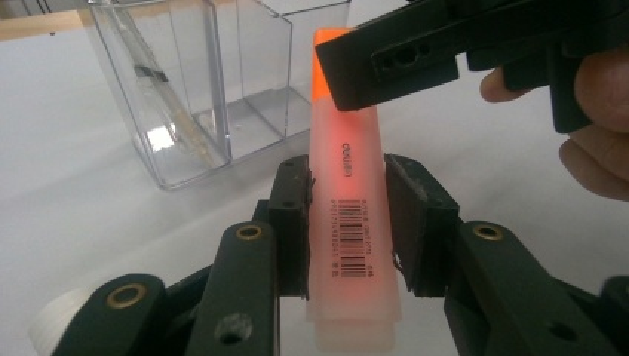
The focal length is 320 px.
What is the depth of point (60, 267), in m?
0.15
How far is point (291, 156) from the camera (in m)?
0.21
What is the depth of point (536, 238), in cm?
18.8
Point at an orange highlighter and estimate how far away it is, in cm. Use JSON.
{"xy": [352, 307], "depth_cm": 7.3}
